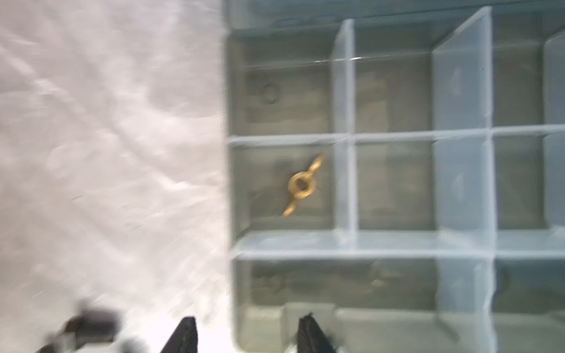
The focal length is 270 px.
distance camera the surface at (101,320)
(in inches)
Maybe 8.8 inches.
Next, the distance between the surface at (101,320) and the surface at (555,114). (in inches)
14.9 inches
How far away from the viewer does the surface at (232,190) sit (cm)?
Looks like 17.6 centimeters.
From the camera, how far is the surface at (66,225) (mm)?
It's roughly 221 millimeters from the lens.
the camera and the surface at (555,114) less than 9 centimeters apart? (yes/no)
no
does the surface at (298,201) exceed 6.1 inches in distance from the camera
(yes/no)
yes
